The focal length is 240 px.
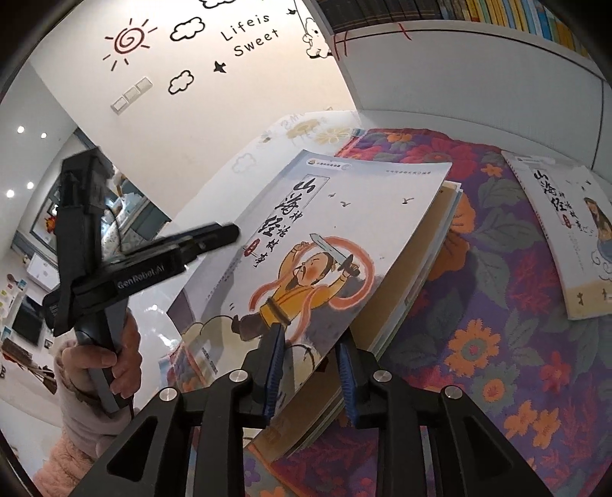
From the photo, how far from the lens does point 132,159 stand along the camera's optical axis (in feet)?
3.056

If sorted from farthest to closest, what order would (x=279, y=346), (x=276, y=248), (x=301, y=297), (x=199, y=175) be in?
(x=199, y=175) > (x=276, y=248) > (x=301, y=297) > (x=279, y=346)

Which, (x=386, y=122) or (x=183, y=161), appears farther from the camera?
(x=183, y=161)

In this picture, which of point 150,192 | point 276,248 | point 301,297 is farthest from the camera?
point 150,192

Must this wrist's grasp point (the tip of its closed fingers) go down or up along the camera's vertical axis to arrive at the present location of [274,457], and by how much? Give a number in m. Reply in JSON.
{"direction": "down", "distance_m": 0.075}

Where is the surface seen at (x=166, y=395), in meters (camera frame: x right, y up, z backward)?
(-0.049, -0.043, -0.062)

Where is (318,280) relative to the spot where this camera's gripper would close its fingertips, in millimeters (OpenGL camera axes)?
(4, 31, -6)

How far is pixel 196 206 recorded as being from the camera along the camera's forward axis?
0.473 m

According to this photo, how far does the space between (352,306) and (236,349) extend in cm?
8.1

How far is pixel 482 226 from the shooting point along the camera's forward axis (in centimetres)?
16.8

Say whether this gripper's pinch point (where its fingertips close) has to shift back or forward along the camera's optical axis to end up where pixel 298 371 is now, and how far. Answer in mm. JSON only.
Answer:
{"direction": "back", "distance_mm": 23}

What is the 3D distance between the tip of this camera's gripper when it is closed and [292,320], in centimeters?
1.4

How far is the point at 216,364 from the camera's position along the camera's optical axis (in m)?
0.147

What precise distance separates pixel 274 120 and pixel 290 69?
1.488 ft

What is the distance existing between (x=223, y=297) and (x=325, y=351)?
0.326 ft

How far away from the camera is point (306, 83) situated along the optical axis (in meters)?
1.369

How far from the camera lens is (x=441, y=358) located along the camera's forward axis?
0.449 ft

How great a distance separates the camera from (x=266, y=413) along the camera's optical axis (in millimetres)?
65

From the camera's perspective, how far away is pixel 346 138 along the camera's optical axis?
35.3cm

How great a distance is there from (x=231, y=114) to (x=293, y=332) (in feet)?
5.013

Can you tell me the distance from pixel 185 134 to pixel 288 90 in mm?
790

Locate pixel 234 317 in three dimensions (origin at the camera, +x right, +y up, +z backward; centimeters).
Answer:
(-5.2, -3.3, -15.6)

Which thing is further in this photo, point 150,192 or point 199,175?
point 199,175

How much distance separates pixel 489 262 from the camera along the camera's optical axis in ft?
0.498

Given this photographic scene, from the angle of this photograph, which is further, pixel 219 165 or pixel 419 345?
pixel 219 165

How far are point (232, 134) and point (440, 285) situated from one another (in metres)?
1.498

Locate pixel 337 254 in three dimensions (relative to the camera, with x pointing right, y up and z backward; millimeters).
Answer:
(17, 9, -139)
